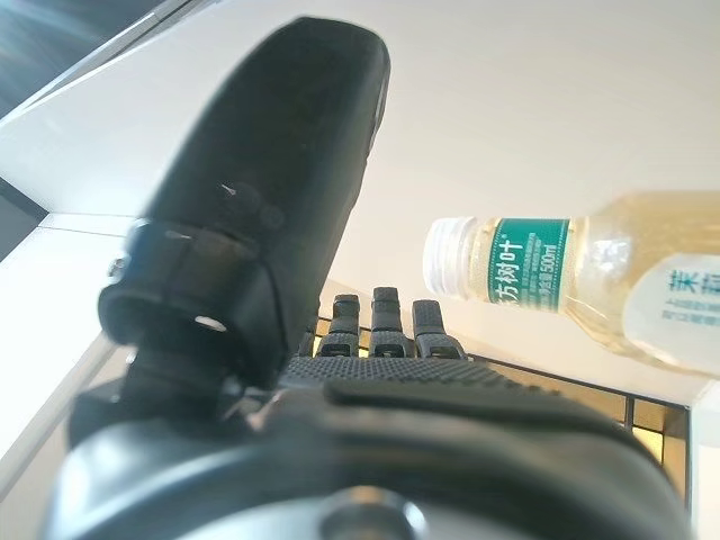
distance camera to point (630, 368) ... 425 mm.
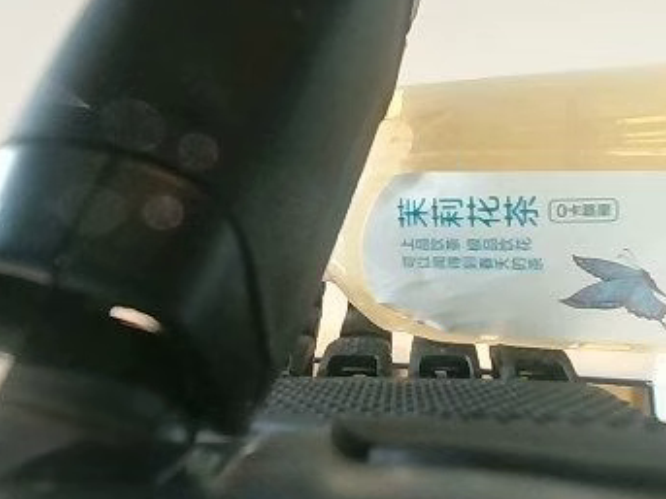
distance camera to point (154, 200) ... 54 mm.
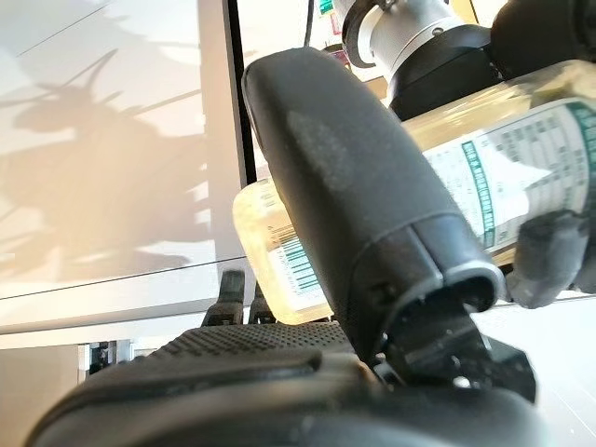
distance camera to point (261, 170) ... 309 mm.
